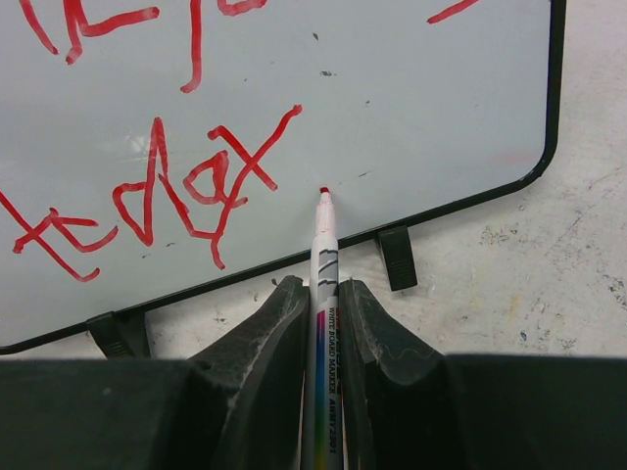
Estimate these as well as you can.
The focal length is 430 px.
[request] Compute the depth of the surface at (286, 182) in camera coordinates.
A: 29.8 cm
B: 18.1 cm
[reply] B
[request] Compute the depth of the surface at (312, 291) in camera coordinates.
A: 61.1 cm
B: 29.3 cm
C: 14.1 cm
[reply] C
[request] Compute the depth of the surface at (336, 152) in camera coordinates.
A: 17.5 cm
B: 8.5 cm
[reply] A
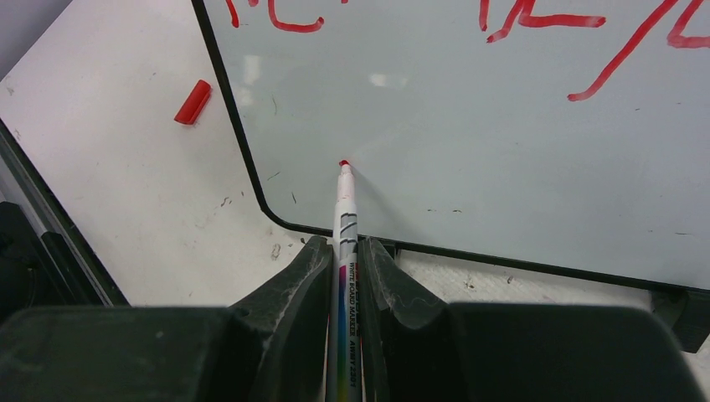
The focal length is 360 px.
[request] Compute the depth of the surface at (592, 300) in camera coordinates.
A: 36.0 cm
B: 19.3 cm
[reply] B
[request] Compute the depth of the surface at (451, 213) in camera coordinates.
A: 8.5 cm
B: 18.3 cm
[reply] B
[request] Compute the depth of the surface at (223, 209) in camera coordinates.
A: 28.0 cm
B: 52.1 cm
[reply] A
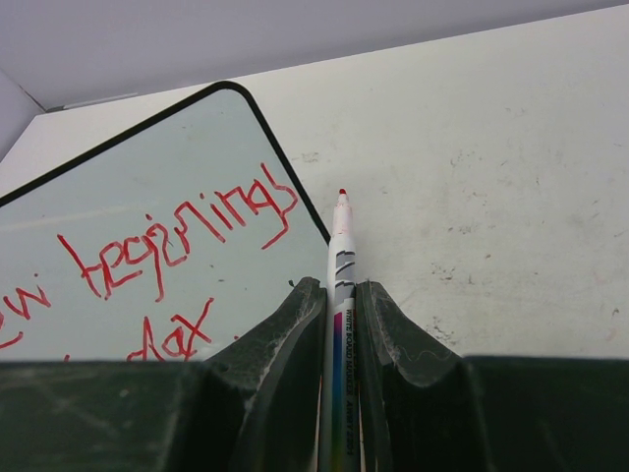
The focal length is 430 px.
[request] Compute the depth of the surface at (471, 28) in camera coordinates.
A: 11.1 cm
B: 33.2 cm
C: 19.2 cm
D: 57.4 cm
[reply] D
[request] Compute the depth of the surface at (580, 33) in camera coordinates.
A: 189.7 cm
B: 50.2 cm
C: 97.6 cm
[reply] B
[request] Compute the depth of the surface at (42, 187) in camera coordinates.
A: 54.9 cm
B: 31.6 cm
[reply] B
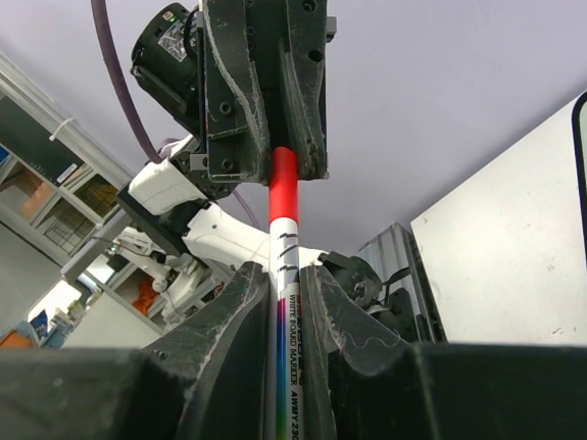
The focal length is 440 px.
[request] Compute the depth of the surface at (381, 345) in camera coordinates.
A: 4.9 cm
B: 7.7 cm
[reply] B
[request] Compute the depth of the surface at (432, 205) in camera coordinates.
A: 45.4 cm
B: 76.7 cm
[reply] B
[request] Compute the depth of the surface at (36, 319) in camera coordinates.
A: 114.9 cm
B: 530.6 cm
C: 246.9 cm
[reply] C
